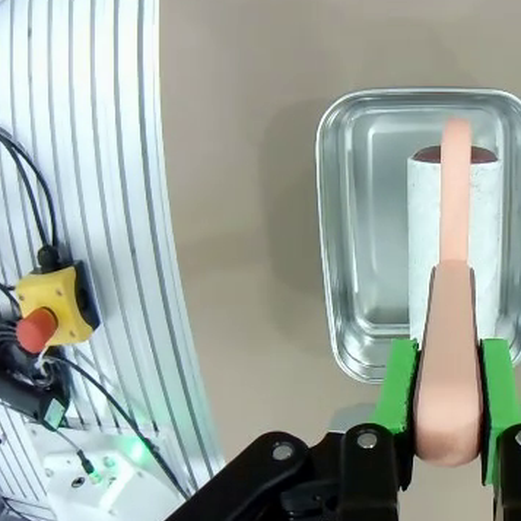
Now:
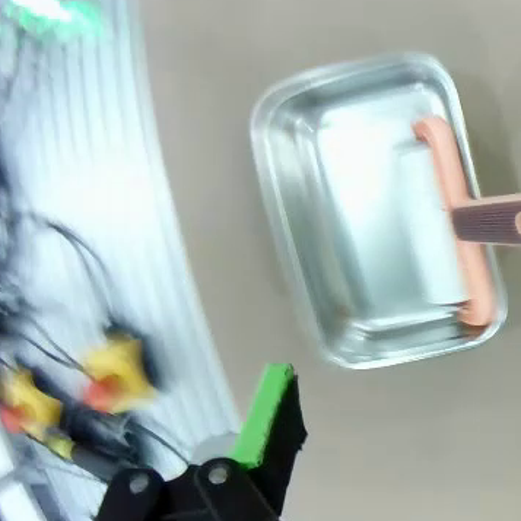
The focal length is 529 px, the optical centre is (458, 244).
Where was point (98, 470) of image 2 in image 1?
[15, 400]
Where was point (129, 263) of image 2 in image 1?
[72, 182]
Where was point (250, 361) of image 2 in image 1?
[227, 340]
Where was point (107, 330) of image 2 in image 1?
[38, 251]
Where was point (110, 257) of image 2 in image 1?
[51, 171]
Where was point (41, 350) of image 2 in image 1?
out of view
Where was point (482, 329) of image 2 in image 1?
hidden
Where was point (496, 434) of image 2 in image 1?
hidden
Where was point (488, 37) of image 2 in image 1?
out of view
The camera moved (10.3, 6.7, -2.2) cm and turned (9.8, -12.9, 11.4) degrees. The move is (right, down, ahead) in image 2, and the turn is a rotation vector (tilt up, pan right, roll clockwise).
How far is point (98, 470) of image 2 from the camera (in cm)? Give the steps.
In image 1: (15, 400)
Lens distortion: too large to triangulate
Depth ≈ 53.7 cm
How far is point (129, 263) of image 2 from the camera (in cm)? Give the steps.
In image 1: (72, 182)
Lens distortion: too large to triangulate
Depth ≈ 55.2 cm
